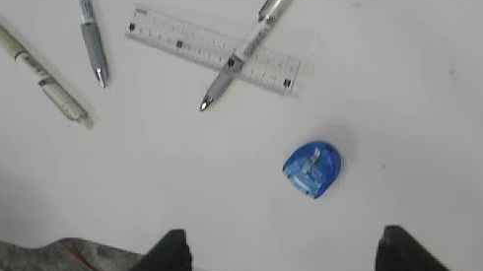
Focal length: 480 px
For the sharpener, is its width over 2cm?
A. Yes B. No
A
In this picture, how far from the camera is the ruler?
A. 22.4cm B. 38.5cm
B
